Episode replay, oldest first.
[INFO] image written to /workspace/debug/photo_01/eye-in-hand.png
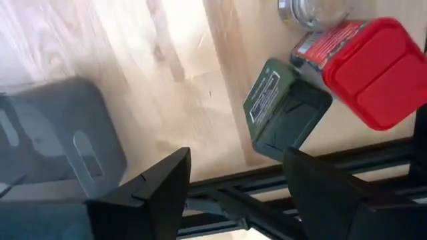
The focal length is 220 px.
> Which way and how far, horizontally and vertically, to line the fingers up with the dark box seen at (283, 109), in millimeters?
34 mm right and 15 mm up
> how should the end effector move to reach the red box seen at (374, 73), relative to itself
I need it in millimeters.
82 mm right, 39 mm up and 31 mm forward
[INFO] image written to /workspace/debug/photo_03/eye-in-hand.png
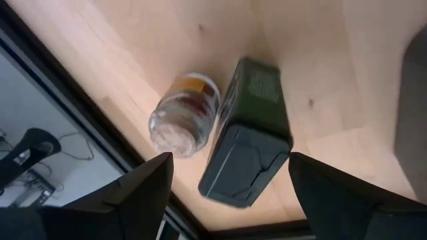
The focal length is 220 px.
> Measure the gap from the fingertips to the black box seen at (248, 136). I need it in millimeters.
22 mm
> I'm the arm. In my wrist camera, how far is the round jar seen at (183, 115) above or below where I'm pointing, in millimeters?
15 mm up
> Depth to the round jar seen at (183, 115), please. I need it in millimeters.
128 mm
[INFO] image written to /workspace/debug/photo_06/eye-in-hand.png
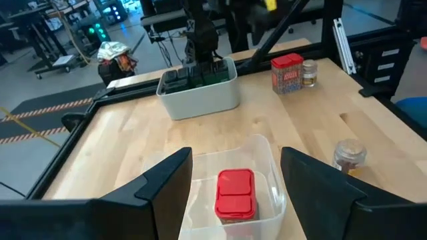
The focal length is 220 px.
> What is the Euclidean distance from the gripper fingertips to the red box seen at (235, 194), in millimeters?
165 mm
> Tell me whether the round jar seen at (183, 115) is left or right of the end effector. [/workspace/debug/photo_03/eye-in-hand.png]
Left
